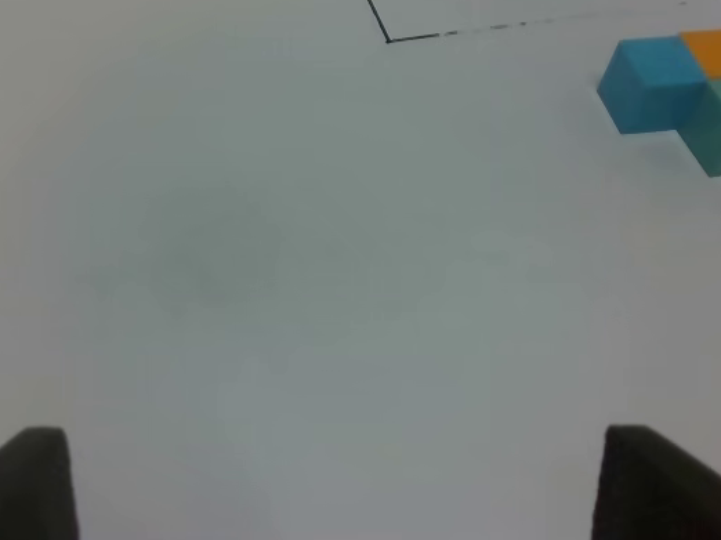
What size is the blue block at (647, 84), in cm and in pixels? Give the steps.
True span ≈ 6.2 cm
Edges: (598, 89), (707, 80)
Span in the image = √((707 - 598)² + (89 - 80)²) = 109 px
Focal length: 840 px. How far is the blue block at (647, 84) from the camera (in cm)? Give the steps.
Depth = focal length × true span / span in the image = 840 × 6.2 / 109 = 47.8 cm
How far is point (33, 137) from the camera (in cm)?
45.5
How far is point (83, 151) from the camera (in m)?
0.45
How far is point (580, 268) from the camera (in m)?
0.43
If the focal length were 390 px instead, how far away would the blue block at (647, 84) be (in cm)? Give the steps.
Depth = focal length × true span / span in the image = 390 × 6.2 / 109 = 22.2 cm
